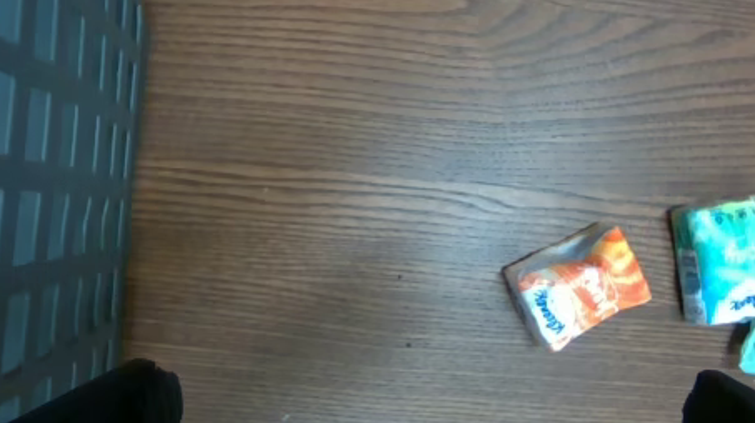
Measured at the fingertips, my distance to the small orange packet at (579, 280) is 0.239 m.
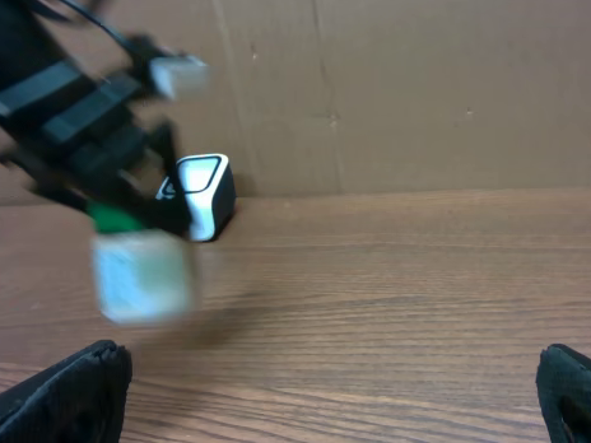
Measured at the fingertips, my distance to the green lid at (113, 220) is 0.241 m.
